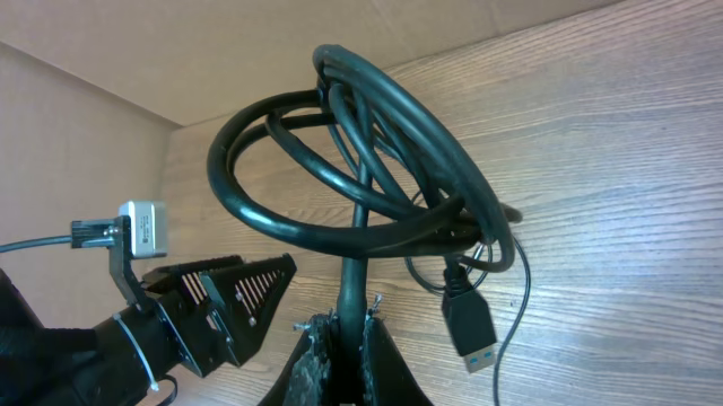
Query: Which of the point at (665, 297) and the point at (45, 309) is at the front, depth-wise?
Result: the point at (665, 297)
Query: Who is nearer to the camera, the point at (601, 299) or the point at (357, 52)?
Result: the point at (601, 299)
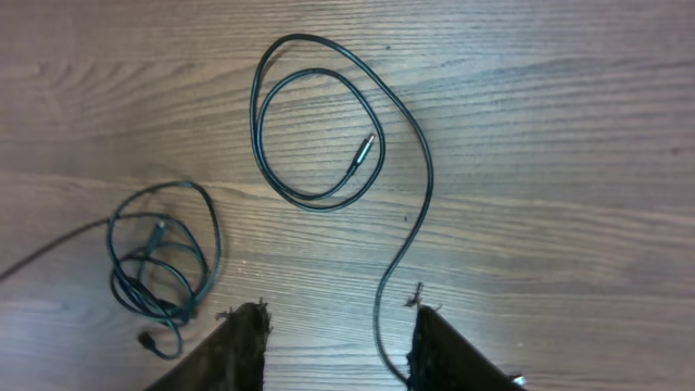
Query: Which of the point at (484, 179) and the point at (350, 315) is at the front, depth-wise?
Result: the point at (484, 179)
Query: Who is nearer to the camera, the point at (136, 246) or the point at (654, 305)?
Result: the point at (654, 305)
